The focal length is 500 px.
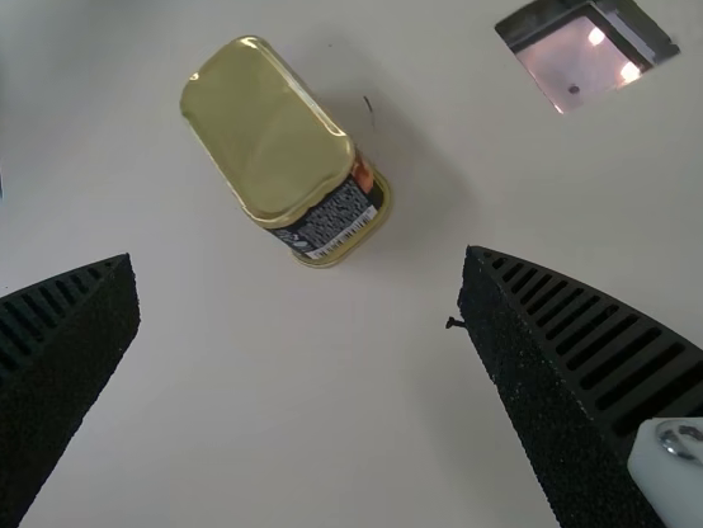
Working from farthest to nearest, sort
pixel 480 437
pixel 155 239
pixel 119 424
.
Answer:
1. pixel 155 239
2. pixel 119 424
3. pixel 480 437

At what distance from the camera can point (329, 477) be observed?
0.208 m

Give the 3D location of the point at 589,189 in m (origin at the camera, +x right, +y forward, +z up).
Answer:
(0.096, 0.203, 0.030)

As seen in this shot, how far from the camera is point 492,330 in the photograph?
0.355 ft

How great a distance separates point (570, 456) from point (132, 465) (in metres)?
0.228

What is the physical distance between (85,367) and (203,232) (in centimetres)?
17.4

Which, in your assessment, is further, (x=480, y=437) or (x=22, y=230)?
(x=22, y=230)

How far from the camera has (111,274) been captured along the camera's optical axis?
106 mm

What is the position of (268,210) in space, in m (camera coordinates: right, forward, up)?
(-0.033, 0.196, 0.021)

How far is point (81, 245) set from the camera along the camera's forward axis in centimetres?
29.2

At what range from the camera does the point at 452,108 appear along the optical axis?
23.4 cm

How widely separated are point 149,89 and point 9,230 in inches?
5.18

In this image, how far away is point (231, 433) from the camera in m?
0.228

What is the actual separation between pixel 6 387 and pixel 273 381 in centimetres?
16.0

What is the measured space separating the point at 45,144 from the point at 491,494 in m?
0.341

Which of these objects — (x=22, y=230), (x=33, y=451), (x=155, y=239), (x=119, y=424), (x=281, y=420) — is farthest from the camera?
(x=22, y=230)

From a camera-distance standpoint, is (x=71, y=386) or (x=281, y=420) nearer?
(x=71, y=386)

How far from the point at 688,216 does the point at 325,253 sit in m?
0.143

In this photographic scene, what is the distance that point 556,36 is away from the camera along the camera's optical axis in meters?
0.227

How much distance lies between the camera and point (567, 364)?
3.19 inches

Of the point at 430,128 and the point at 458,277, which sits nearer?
the point at 458,277

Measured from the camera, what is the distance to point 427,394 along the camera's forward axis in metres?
0.203

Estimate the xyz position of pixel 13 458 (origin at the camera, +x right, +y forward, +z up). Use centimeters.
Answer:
(-5.1, 7.3, -3.0)
